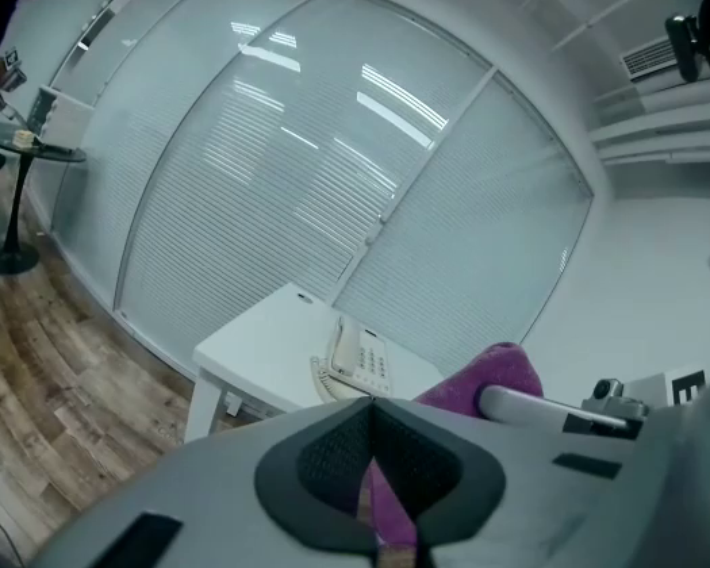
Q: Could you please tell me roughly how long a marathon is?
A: About 42.2 kilometres.
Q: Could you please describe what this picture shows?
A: It is a wide-angle view past a gripper into a room with blinds behind glass panels, a wood-look floor and a small table holding a corded item with buttons.
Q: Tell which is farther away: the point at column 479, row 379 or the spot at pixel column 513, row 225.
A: The spot at pixel column 513, row 225 is more distant.
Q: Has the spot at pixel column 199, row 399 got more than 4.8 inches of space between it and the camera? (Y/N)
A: Y
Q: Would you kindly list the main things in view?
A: Telephone, white table, glass partition, blinds, round dark table, purple item, gripper.
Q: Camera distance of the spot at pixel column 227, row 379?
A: It's about 10.4 inches away.
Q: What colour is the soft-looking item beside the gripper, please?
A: It is purple.
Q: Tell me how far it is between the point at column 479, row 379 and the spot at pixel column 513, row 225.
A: About 43.5 inches apart.
